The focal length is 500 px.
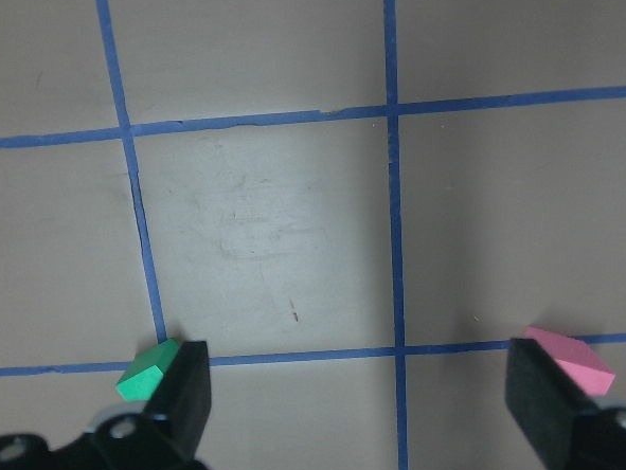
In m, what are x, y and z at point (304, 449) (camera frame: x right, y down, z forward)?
(-0.009, 0.233, 0.542)

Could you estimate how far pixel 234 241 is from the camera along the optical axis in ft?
1.56

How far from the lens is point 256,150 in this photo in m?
0.45

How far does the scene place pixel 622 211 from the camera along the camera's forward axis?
1.477ft

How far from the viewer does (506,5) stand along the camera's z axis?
0.41 metres

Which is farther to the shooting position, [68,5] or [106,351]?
[106,351]

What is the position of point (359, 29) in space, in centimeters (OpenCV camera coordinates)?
(3.9, -17.4, 41.6)

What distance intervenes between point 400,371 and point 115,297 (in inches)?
11.70

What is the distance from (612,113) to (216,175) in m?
0.36

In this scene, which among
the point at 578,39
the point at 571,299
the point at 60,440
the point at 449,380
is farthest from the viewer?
the point at 60,440

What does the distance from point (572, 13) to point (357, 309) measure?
1.058 feet

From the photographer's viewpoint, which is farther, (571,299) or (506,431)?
(506,431)

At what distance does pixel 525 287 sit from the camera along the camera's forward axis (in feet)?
1.56

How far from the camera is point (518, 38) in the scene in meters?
0.41

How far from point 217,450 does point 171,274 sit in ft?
0.68

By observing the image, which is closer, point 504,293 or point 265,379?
point 504,293

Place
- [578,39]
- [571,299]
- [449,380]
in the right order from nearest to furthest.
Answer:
1. [578,39]
2. [571,299]
3. [449,380]

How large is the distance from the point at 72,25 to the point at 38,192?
15.6 centimetres

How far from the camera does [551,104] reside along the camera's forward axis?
1.398ft

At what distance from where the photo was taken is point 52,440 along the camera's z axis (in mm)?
553

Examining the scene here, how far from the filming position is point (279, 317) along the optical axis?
0.50 meters

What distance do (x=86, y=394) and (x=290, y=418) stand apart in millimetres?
219

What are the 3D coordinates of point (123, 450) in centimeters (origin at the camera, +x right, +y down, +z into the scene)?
(-3.5, 4.0, 9.3)
